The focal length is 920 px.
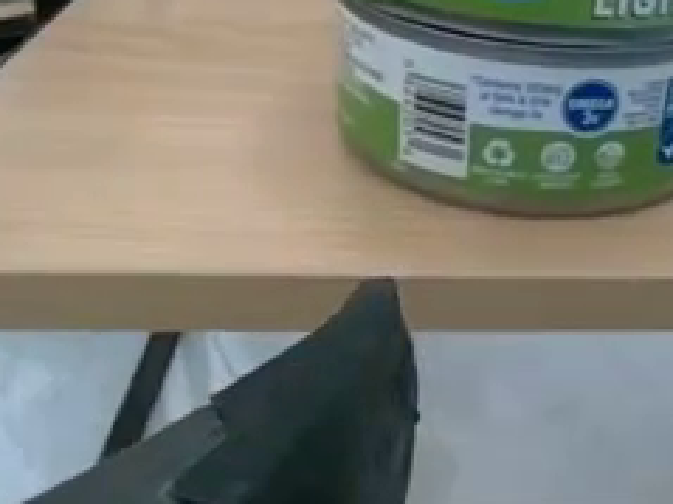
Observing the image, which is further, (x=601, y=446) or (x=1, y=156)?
(x=601, y=446)

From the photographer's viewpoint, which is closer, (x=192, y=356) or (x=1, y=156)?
(x=1, y=156)

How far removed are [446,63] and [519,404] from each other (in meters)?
0.22

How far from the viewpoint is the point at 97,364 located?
38.2cm

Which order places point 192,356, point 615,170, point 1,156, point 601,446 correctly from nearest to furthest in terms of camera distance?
point 615,170 → point 1,156 → point 601,446 → point 192,356

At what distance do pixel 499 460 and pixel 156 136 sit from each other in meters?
0.18

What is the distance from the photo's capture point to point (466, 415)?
0.34 meters

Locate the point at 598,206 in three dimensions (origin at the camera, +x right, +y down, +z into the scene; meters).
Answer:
(0.048, -0.008, 0.163)

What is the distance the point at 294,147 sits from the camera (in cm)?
19.3

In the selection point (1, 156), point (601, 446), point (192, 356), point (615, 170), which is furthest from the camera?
point (192, 356)

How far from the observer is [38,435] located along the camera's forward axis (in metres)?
0.35

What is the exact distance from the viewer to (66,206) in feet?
0.58

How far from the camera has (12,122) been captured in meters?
0.21

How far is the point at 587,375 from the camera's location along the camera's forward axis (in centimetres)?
35.6

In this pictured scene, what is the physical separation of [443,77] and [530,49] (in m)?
0.02

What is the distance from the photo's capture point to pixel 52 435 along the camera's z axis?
1.152ft

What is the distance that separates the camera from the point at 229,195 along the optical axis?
17.9 cm

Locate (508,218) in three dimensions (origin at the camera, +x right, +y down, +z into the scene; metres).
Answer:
(0.032, -0.006, 0.167)

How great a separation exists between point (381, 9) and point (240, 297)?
5.5 centimetres

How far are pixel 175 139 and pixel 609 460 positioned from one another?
0.20m

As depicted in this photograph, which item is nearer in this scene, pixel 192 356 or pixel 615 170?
pixel 615 170

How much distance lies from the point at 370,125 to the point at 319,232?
2.4 centimetres

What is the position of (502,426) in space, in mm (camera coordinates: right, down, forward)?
(61, 64, 336)
